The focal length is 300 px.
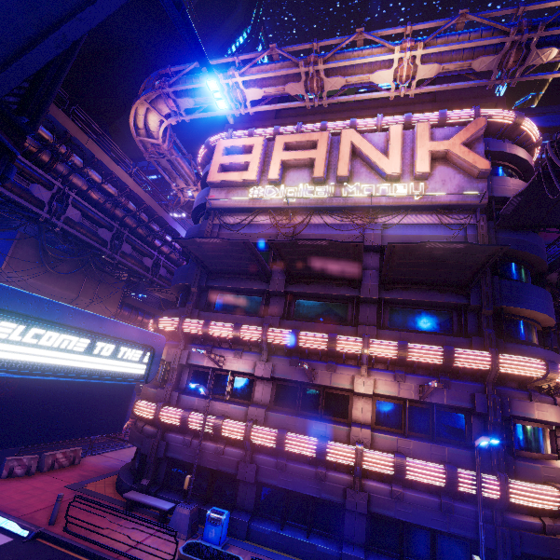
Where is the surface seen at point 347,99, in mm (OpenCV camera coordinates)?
(4073, -11010, 18478)

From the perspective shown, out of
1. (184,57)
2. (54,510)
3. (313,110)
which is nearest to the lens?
(54,510)

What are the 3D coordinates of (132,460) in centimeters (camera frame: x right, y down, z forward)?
(-947, 1162, 1875)

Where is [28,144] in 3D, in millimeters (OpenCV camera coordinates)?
(-14410, -7720, 16902)

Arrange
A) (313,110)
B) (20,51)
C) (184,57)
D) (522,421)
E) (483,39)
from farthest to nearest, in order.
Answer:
(184,57) > (313,110) > (483,39) > (522,421) > (20,51)

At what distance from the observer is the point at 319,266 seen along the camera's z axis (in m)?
15.2

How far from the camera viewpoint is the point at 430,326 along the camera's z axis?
1507 centimetres

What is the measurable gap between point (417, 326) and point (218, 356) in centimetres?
1038

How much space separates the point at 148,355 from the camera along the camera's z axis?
5.37 m

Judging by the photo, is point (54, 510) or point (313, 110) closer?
point (54, 510)

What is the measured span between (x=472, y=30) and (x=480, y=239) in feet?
33.6

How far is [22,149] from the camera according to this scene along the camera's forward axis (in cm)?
1681

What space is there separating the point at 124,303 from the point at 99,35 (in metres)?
63.9

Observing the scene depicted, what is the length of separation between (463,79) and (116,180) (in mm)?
25476

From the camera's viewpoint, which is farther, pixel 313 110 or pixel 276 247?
pixel 313 110

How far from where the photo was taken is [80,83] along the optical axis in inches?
2408

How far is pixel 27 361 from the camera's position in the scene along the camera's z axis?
11.1ft

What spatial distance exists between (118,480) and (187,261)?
1439 cm

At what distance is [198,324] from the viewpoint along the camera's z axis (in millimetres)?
16397

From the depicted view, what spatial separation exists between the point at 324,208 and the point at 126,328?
47.1ft

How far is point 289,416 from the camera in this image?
14419 mm

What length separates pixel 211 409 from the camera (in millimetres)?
15402

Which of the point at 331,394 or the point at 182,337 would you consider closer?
the point at 331,394
